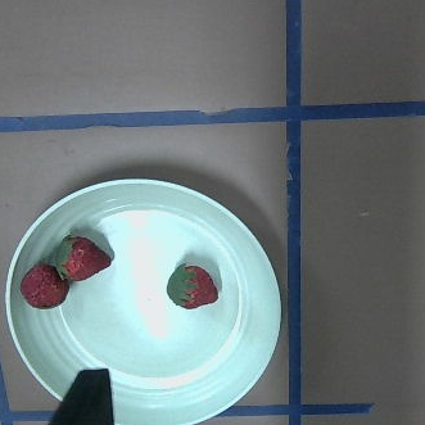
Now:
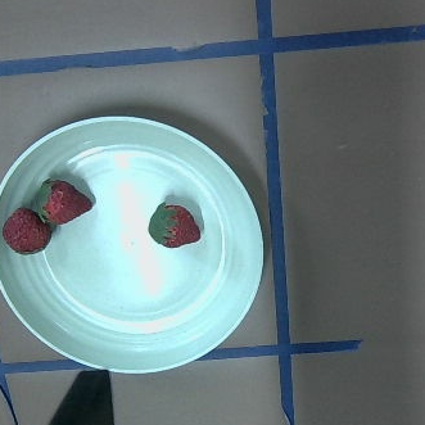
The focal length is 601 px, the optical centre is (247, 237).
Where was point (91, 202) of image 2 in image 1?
[110, 258]
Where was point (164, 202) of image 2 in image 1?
[184, 262]
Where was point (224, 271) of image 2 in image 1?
[239, 331]
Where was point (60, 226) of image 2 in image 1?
[79, 282]
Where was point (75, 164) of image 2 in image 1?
[96, 221]
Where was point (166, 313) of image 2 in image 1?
[179, 370]
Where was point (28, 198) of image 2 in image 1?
[48, 252]
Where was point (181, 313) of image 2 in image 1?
[194, 371]
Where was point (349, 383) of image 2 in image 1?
out of view
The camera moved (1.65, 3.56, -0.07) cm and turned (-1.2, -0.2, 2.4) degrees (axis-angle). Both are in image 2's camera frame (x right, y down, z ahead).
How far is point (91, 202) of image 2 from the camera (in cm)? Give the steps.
In image 1: (110, 258)
Lens distortion: small
Corrected for the turn = (110, 258) rotated by (1.2, 0.2, -2.4) degrees = (113, 251)
Shift in y = 251 - 202 = 49 px
Pixels from centre = 251 - 237 = 14 px
Depth = (focal length * move down - pixels from centre * move ahead) / shift = (601 * 3.56 - 14 * (-0.07)) / 49 = (2139.56 - (-0.98)) / 49 = 2140.54 / 49 = 43.7 cm
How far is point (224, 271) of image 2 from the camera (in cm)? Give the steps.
In image 1: (239, 331)
Lens distortion: small
Corrected for the turn = (239, 331) rotated by (1.2, 0.2, -2.4) degrees = (245, 318)
Shift in y = 318 - 271 = 47 px
Pixels from centre = 318 - 237 = 81 px
Depth = (focal length * move down - pixels from centre * move ahead) / shift = (601 * 3.56 - 81 * (-0.07)) / 47 = (2139.56 - (-5.67)) / 47 = 2145.23 / 47 = 45.6 cm
